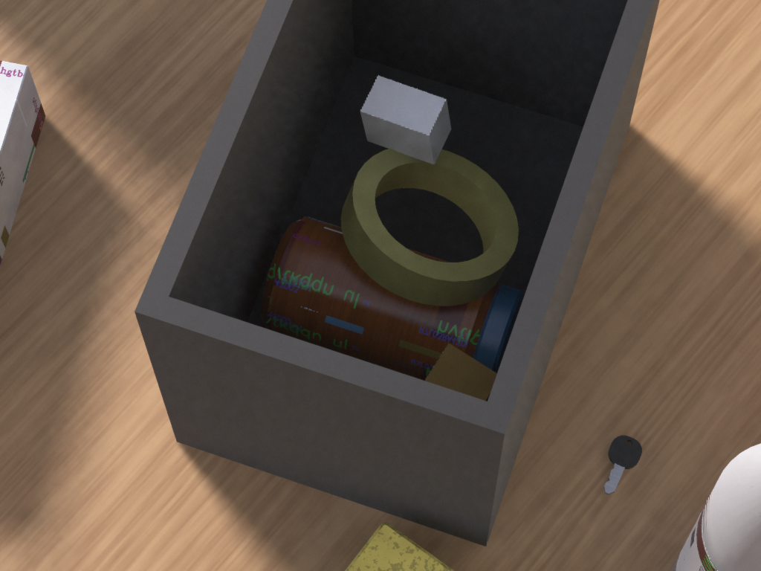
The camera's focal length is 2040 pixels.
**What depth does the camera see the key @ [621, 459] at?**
1.24 m

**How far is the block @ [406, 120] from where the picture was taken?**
1.19 m

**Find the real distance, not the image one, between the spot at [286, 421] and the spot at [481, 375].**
0.12 m

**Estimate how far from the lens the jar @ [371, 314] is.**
1.20 m

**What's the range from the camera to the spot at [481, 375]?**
1.18 m

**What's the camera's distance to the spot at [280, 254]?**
1.21 m

